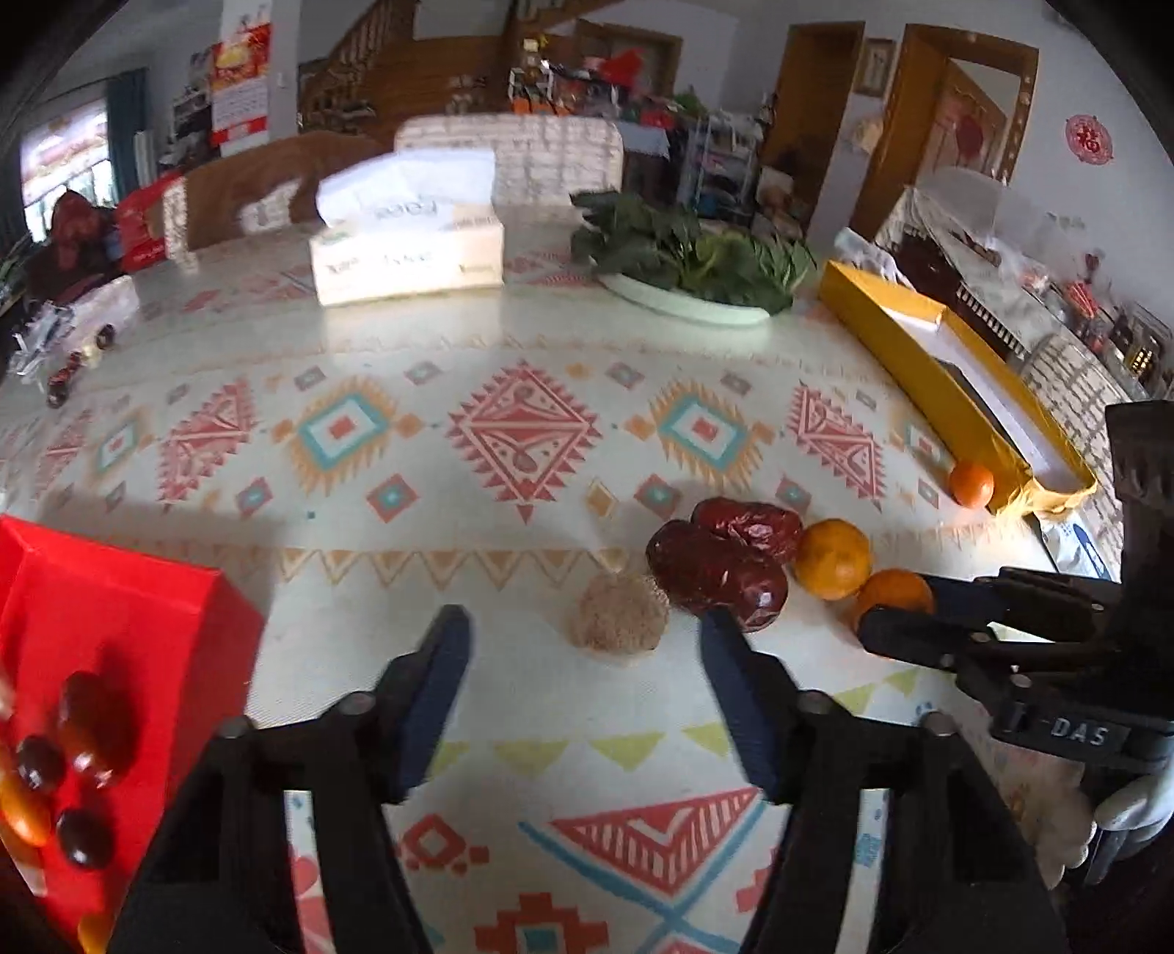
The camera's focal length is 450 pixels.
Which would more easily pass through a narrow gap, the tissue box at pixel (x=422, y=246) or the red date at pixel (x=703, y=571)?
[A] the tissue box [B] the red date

B

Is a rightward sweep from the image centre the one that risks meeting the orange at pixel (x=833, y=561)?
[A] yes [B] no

A

